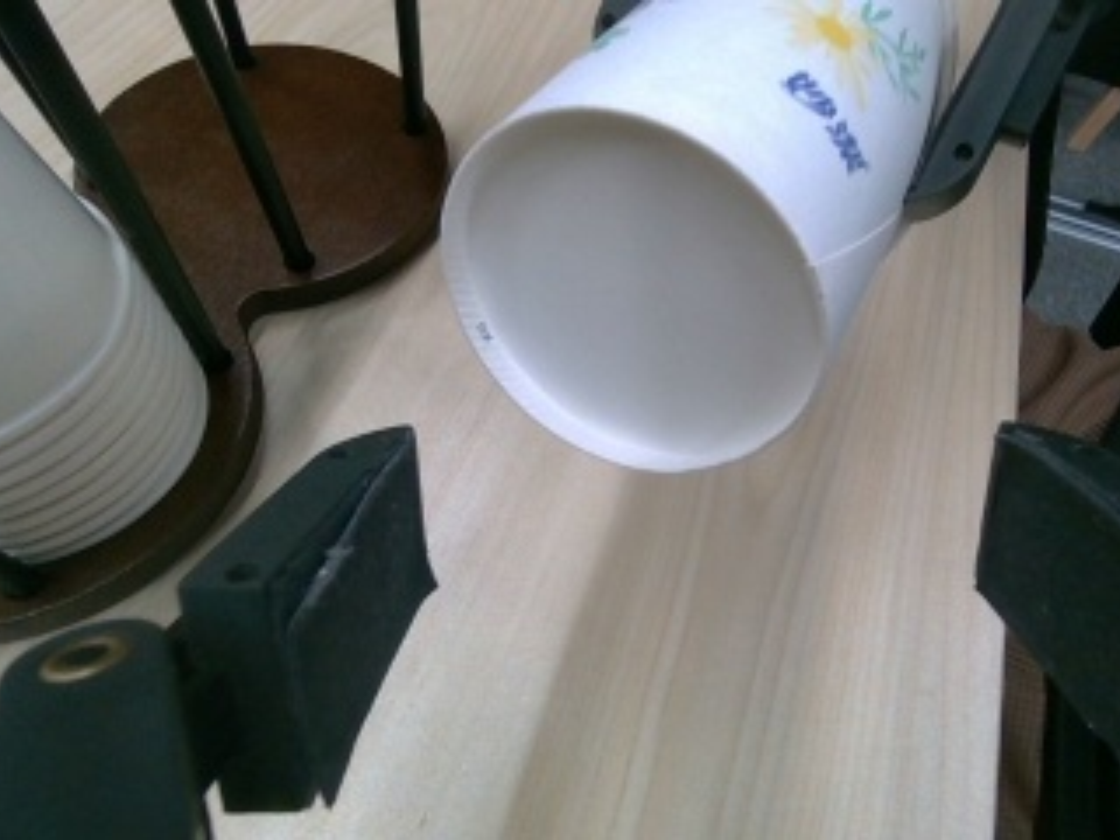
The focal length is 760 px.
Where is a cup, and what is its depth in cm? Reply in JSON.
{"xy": [670, 229], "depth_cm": 8.9}
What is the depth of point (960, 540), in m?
0.211
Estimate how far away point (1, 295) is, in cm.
12.3
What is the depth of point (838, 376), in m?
0.234
